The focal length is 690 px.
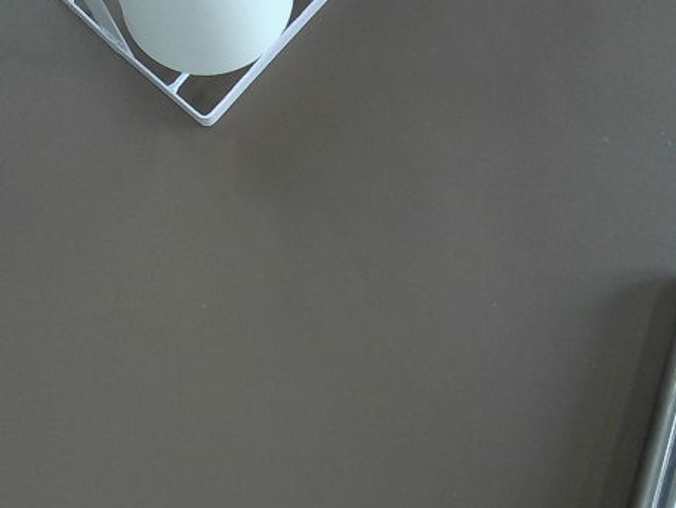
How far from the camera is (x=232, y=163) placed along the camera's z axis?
374mm

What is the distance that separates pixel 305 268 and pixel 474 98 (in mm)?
133

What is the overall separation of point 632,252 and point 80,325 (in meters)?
0.30

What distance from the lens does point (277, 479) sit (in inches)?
14.01

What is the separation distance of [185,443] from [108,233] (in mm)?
119

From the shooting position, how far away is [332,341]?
36.6 centimetres

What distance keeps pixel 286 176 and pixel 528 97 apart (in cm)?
14.2

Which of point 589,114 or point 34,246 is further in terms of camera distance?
point 589,114

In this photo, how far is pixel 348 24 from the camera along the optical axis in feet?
1.27

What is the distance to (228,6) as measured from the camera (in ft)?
0.85

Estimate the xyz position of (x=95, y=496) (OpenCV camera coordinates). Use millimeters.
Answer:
(-126, 126, 347)

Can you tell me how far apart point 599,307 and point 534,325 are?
0.04 metres

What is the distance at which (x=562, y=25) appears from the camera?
39.7 cm

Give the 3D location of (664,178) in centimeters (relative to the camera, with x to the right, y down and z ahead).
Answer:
(17.9, -4.1, 39.1)

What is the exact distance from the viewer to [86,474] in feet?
1.14

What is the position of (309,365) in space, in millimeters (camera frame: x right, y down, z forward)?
(-15, 59, 364)

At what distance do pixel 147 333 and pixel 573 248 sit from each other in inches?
9.20

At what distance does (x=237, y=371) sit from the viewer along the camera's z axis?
361mm

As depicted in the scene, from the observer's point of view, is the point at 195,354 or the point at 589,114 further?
the point at 589,114

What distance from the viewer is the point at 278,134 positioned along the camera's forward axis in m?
0.38

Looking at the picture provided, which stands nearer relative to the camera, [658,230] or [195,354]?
[195,354]
